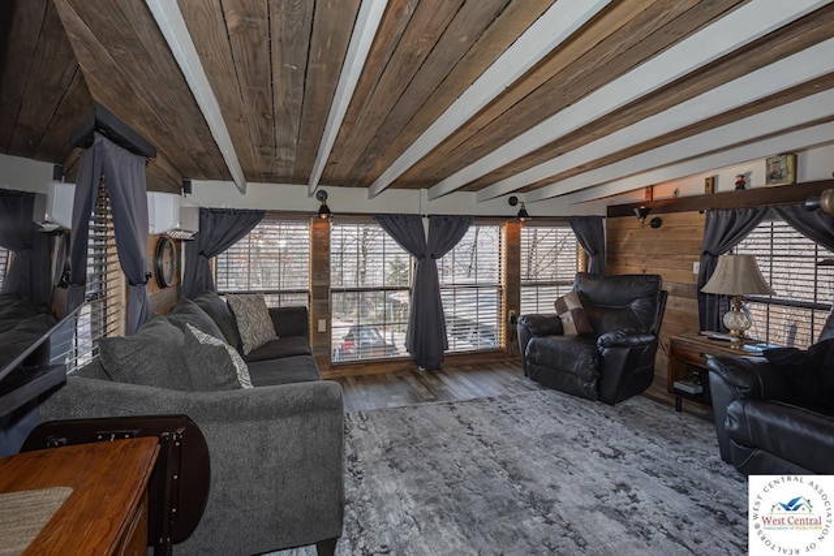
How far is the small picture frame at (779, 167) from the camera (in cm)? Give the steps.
Endpoints: (781, 154), (781, 185)
Actual size ≈ 26.4 cm
Size in the image = 185 − 154 = 31 px
Focal length ≈ 420 px
Distance from the camera = focal length × actual size ÷ size in the image = 420 × 26.4 ÷ 31 = 357.7 cm
